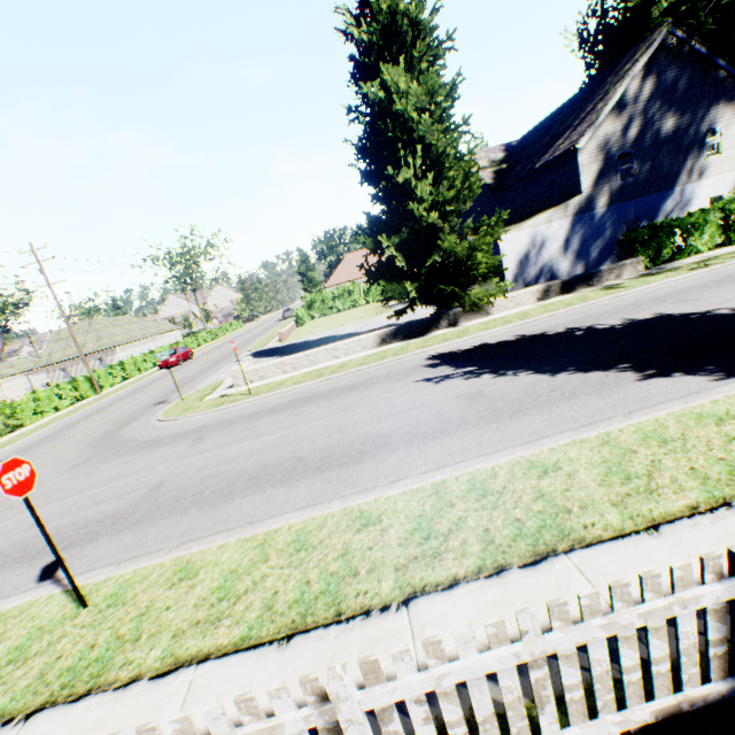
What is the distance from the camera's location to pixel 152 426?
14656 millimetres

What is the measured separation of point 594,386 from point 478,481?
4023 mm

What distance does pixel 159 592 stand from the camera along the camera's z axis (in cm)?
502

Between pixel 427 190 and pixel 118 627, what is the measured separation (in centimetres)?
1613

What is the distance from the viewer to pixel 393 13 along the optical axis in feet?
46.3

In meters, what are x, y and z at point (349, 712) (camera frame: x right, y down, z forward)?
(-0.10, 1.98, 2.10)

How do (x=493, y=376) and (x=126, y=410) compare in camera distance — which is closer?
(x=493, y=376)

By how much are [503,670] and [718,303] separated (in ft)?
42.6

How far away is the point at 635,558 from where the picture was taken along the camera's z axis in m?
3.62

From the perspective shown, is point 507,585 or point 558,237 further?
point 558,237

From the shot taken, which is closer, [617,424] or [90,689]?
[90,689]

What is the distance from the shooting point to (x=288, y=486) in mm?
7098

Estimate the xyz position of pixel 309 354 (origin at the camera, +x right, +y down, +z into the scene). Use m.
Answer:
(-2.71, -0.62, 17.16)

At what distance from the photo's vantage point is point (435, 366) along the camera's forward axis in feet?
39.7

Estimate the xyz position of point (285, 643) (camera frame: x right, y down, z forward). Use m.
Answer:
(-0.84, 2.83, 3.76)

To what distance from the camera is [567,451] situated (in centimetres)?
557

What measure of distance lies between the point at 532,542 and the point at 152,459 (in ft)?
34.5

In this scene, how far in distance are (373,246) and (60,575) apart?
1459cm

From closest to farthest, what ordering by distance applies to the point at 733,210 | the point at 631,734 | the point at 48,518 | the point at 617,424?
1. the point at 631,734
2. the point at 617,424
3. the point at 48,518
4. the point at 733,210

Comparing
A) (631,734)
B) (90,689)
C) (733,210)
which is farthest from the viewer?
(733,210)

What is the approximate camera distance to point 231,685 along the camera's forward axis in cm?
349

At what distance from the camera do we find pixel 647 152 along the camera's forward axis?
19875 mm

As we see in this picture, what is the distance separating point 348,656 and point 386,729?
131 cm
